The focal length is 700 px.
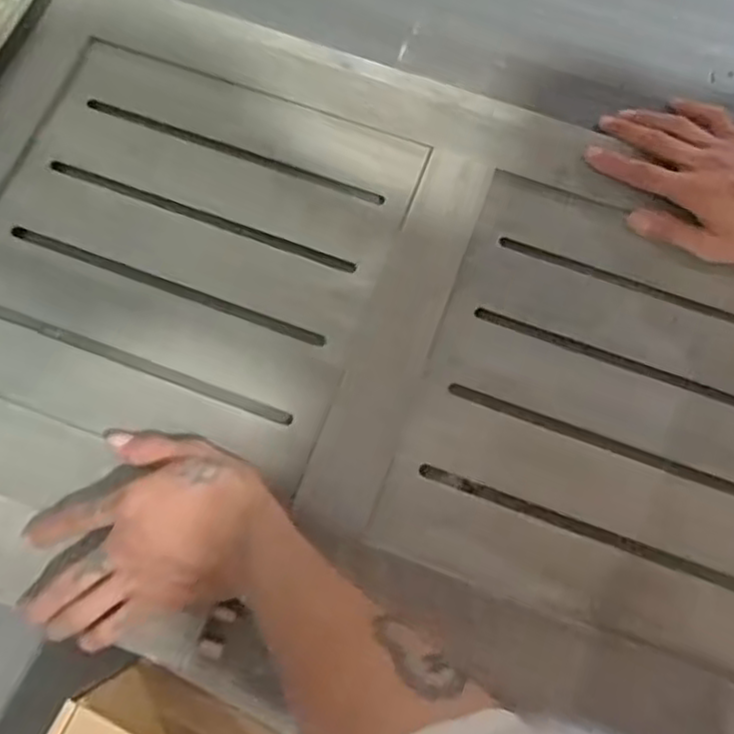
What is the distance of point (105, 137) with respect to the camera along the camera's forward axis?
0.570 m

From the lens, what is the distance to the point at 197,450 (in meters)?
0.497

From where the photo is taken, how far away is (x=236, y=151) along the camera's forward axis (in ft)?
1.817

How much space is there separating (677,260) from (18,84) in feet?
1.788

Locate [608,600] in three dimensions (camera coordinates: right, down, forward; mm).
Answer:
(161, 149, 480)

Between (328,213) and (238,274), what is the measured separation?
0.081m

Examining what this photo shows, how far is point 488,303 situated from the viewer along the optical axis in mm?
511

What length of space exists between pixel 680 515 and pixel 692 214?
210 mm

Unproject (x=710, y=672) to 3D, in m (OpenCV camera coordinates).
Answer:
(0.221, 0.190, 0.465)

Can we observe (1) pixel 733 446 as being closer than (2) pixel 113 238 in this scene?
Yes

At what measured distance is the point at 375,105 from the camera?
535 mm

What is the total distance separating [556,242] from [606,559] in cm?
22.2

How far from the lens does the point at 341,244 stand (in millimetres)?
532

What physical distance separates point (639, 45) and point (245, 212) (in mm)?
354

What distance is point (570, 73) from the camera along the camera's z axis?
1.746 ft

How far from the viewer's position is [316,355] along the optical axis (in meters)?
0.525

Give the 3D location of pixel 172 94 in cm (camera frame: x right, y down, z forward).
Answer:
(-15.7, -22.4, 56.4)

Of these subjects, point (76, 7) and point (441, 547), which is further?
point (76, 7)

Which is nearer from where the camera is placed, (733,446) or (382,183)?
(733,446)

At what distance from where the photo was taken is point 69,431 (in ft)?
1.768

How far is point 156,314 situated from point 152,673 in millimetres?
232
